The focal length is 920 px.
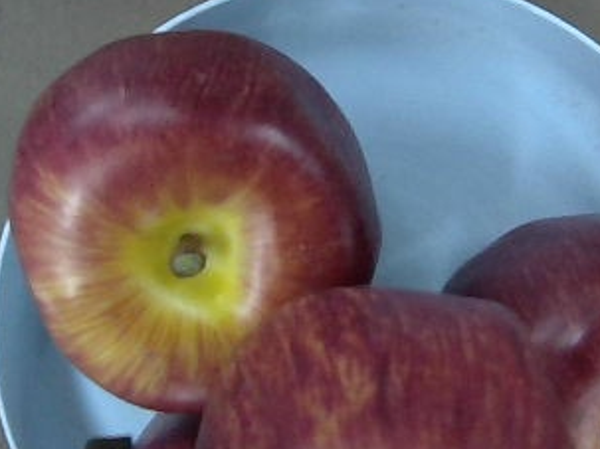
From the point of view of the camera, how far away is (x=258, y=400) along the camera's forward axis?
133 mm

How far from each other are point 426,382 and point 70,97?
8.8cm

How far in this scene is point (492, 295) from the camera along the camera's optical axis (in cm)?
19.3

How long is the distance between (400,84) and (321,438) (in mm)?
121

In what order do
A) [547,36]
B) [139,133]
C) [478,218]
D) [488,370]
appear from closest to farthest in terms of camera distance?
[488,370], [139,133], [547,36], [478,218]

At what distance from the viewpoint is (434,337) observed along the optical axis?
5.28 inches

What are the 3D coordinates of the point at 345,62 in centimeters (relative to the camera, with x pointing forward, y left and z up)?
(22.4, -1.1, 4.0)

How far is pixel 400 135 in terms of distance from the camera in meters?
0.231

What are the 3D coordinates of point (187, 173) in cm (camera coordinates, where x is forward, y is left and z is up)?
(16.6, 2.0, 0.9)

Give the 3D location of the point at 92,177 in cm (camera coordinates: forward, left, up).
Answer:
(16.8, 3.8, 0.9)

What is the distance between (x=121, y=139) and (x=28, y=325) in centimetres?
8.6

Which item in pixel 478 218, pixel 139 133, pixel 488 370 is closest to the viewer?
pixel 488 370

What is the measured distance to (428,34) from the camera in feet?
0.719

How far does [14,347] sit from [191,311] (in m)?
0.078

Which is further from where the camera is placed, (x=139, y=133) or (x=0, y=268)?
(x=0, y=268)

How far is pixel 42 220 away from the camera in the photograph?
0.562 ft

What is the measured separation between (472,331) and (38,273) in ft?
0.274

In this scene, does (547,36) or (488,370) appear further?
(547,36)

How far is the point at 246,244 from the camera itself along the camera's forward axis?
0.170 metres

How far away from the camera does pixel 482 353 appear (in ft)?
0.438

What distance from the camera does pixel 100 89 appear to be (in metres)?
0.170

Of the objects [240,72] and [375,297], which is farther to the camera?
[240,72]

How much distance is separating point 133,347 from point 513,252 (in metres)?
0.082
